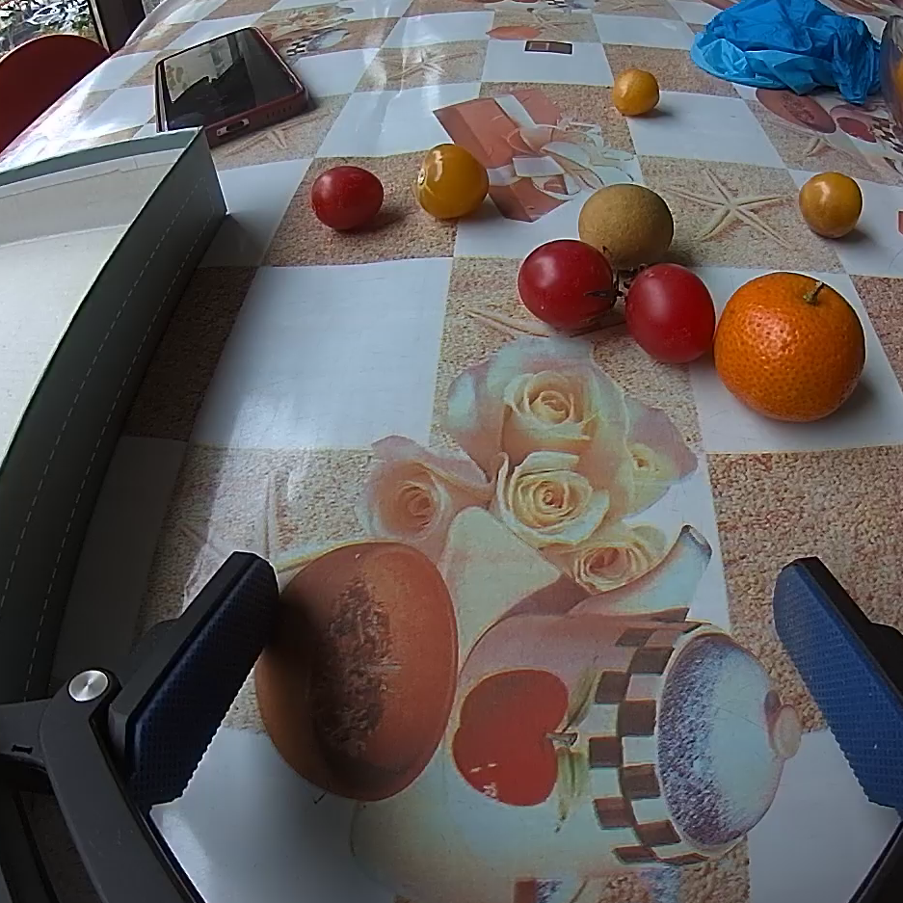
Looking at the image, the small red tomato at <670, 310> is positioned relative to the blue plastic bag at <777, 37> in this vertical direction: down.
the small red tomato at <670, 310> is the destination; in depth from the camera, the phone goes closer
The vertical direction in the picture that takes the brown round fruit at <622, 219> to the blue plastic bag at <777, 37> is up.
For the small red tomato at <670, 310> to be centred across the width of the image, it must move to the left.
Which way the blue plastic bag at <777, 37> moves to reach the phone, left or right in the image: left.
